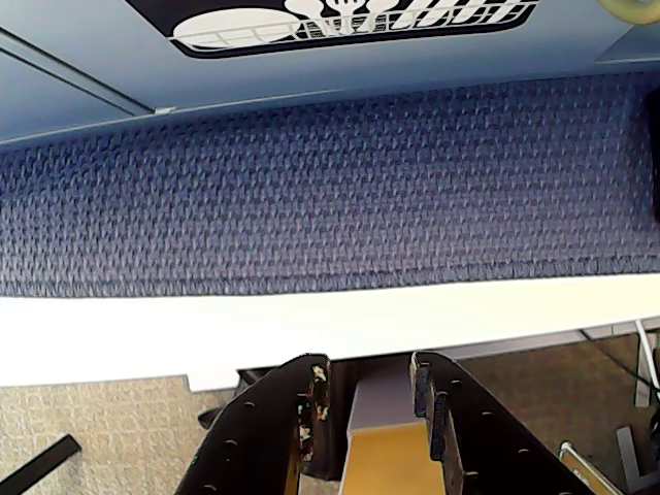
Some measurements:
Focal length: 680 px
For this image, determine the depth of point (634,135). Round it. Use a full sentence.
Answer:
In this image, the depth of point (634,135) is roughly 25 cm.
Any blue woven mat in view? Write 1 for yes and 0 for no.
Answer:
1
